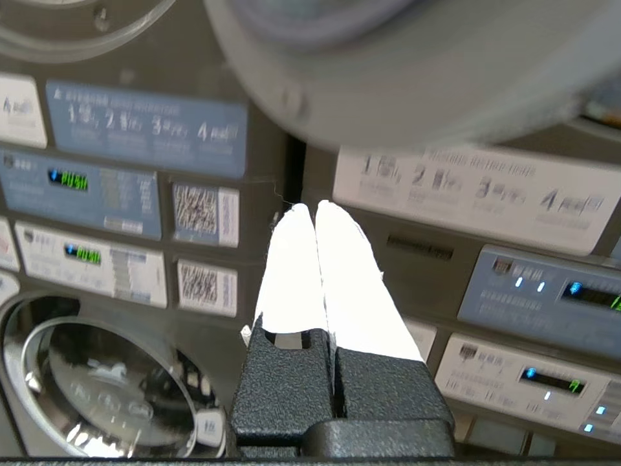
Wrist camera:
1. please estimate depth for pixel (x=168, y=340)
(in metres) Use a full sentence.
From the viewpoint of this photo, pixel (x=168, y=340) is 0.746 metres away.
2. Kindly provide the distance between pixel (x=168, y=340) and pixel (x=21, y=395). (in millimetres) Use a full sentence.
Measured in 3D, the distance from pixel (x=168, y=340) to pixel (x=21, y=395) is 502 millimetres.
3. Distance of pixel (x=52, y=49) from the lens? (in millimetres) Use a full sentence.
Along the camera's viewing axis, pixel (x=52, y=49) is 530 millimetres out.
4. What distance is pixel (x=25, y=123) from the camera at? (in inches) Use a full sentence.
Seen from the camera, pixel (x=25, y=123) lies at a depth of 22.8 inches.
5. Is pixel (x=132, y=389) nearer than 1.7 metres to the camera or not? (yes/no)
yes
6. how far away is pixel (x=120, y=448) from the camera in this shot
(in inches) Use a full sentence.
Pixel (x=120, y=448) is at a depth of 37.5 inches.
